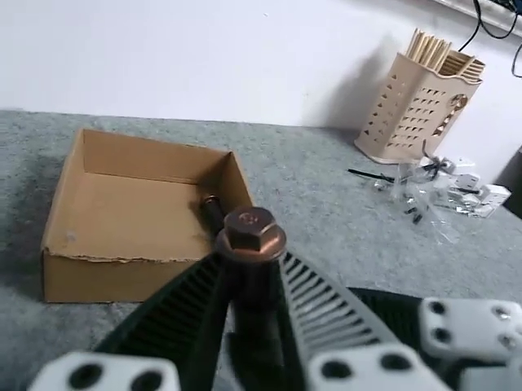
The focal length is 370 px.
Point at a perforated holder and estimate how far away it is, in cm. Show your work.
Pixel: (420, 101)
Endpoints: (393, 163), (436, 73)
Size in the image = √((436 - 393)² + (163 - 73)²) = 100 px
Actual size ≈ 15.3 cm
Depth = focal length × actual size / size in the image = 370 × 15.3 / 100 = 56.6 cm
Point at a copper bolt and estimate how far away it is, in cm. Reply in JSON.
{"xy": [251, 232], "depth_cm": 11.2}
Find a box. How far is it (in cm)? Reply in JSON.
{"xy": [123, 208], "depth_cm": 32.4}
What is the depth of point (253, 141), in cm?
54.9
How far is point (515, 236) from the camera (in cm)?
54.6
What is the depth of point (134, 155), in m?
0.356
